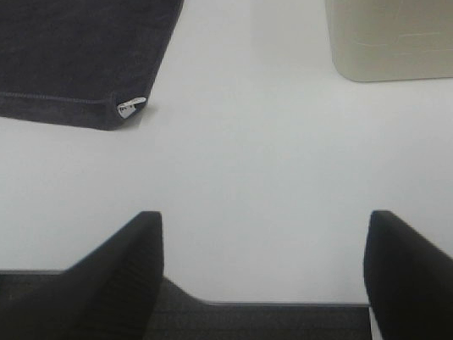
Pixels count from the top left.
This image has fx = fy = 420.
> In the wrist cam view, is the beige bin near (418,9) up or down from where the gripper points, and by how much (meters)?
Up by 0.040 metres.
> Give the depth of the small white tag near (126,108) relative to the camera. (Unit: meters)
About 0.445 metres.
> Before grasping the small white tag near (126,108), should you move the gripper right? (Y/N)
N.
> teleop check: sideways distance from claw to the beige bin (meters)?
Right by 0.133 metres.
